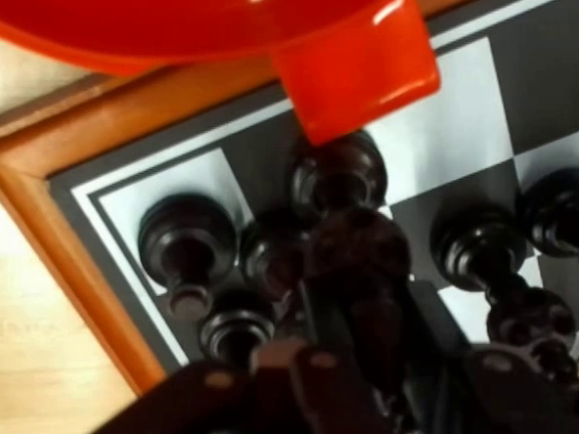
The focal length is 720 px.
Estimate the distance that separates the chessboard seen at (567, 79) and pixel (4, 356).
21.2 centimetres
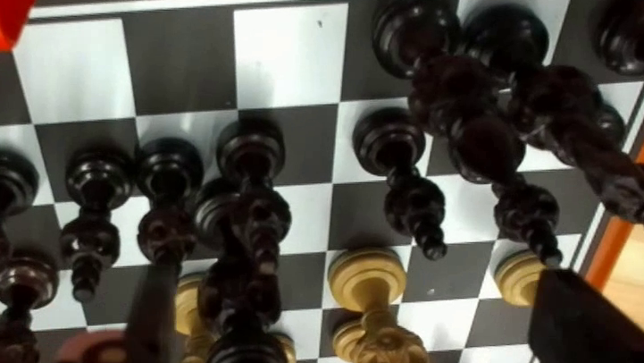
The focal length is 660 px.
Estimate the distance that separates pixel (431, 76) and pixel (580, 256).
17.1 centimetres
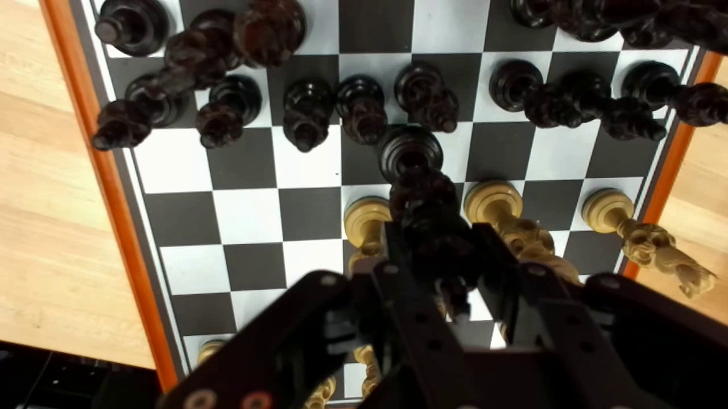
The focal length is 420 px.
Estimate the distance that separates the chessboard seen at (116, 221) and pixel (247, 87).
12.8 centimetres
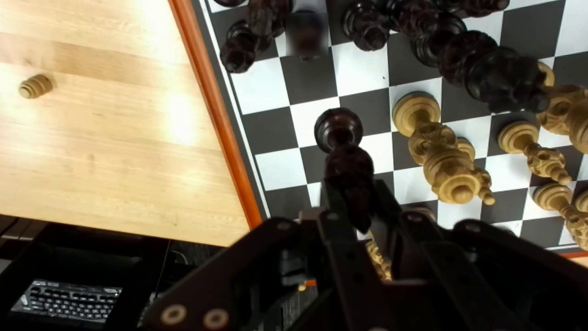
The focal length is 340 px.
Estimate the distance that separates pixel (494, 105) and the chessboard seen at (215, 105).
20.4 centimetres
